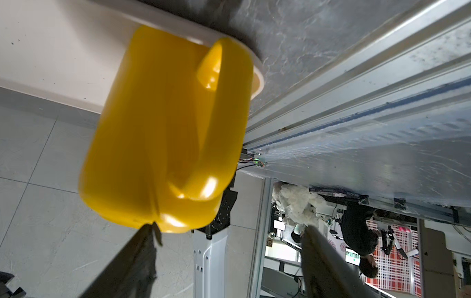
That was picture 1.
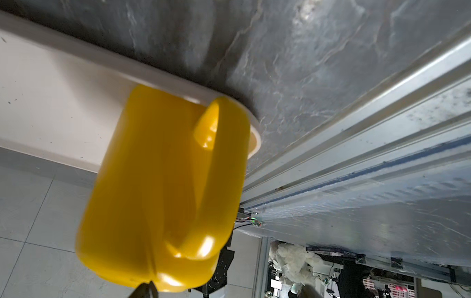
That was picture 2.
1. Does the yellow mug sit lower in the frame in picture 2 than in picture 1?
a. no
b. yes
b
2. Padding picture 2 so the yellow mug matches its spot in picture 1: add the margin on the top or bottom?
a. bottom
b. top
a
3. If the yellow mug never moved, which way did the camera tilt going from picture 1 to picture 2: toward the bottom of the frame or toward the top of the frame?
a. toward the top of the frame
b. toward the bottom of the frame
a
